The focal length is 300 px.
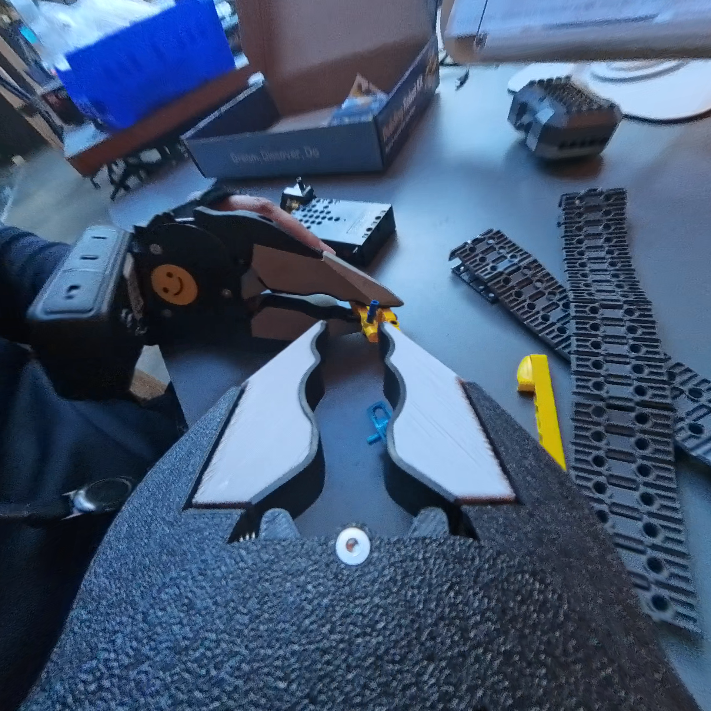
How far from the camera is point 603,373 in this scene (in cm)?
15.1

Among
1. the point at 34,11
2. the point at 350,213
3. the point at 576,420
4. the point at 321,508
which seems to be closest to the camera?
the point at 576,420

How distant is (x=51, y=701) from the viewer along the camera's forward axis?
39mm

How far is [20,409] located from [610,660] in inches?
10.61

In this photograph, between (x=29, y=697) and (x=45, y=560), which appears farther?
(x=45, y=560)

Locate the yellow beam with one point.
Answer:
(371, 323)

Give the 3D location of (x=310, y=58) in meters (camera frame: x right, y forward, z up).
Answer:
(-0.075, 0.494, 0.492)

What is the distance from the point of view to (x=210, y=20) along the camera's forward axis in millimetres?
550

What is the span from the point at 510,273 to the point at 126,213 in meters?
0.640

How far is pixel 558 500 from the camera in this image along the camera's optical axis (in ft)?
0.207

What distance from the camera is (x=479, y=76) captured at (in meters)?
0.438

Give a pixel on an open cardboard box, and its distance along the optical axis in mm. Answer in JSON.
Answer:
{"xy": [307, 142], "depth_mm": 362}

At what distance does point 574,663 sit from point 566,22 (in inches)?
16.33

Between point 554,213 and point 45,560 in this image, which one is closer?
point 45,560

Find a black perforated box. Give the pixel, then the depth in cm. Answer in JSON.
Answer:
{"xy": [342, 227], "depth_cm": 27.3}

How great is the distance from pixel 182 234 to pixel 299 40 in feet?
1.835

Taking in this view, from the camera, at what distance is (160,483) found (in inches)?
2.59

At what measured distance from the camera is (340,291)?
19.1 centimetres

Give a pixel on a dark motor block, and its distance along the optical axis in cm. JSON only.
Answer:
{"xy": [561, 115], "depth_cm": 24.2}

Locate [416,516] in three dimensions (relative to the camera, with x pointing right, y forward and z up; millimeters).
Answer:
(15, 75, -40)

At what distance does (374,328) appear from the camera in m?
0.184
